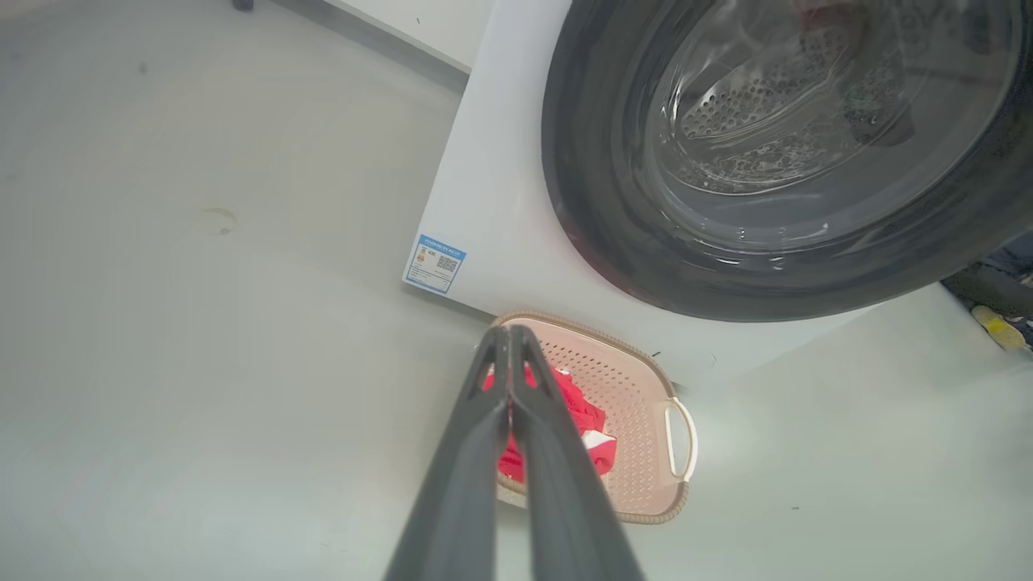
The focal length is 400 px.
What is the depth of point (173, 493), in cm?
40.2
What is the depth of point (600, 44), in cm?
31.3
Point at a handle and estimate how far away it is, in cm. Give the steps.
Pixel: (683, 474)
Edge pixels: (677, 400), (687, 481)
Size in the image = sqrt((687 - 677)**2 + (481 - 400)**2) = 82 px
Physical size ~ 10.8 cm
Distance from the camera = focal length * physical size / size in the image = 400 * 10.8 / 82 = 52.7 cm
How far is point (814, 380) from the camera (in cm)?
102.2
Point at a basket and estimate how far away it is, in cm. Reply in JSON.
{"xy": [622, 382], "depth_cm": 62.2}
